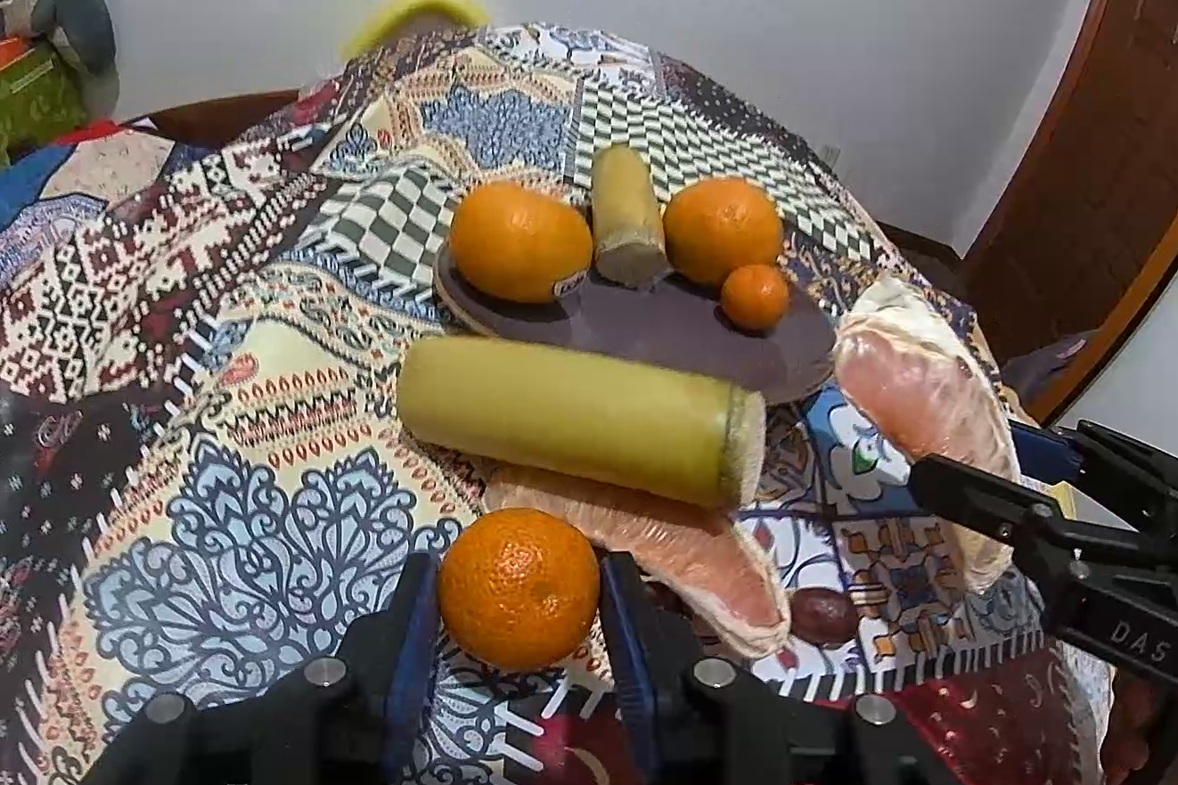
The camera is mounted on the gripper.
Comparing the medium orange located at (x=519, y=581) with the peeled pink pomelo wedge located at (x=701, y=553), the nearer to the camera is the medium orange.
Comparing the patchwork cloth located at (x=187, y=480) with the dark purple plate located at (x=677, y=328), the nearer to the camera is the patchwork cloth.
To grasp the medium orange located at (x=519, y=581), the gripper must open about 3 centimetres.
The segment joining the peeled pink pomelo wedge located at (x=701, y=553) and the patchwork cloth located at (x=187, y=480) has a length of 15 centimetres.
